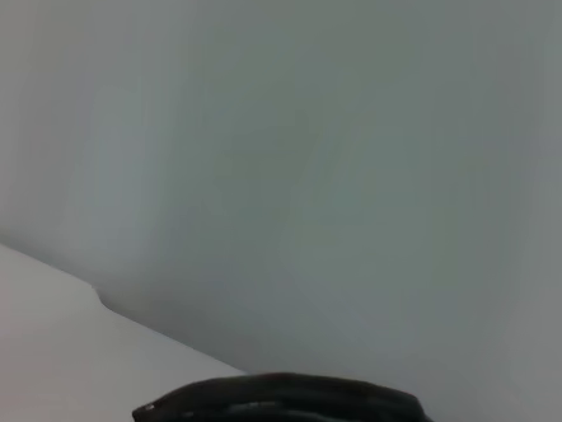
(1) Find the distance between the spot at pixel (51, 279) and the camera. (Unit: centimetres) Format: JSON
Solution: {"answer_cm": 63.4}
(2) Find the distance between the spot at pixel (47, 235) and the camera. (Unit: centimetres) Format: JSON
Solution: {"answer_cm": 68.1}
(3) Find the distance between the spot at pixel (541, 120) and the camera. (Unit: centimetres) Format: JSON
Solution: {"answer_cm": 42.9}
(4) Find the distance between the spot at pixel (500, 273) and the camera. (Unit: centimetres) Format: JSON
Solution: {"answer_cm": 45.3}
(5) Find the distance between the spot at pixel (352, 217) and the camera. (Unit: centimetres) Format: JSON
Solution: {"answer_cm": 50.5}
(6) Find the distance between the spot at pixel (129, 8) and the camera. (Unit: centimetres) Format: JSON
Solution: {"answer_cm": 60.0}
